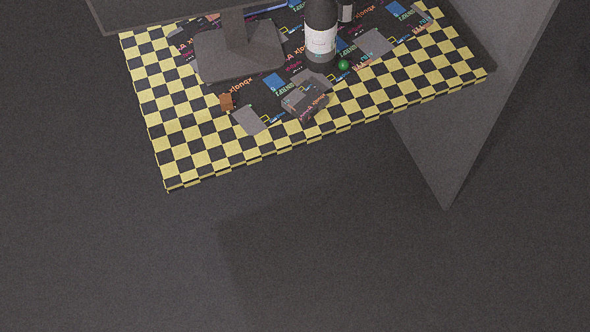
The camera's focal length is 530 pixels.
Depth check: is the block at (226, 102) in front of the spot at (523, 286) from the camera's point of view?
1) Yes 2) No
1) Yes

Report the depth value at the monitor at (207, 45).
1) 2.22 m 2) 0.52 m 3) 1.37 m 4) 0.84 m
3) 1.37 m

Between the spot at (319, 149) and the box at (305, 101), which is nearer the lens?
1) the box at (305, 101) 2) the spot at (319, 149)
1) the box at (305, 101)

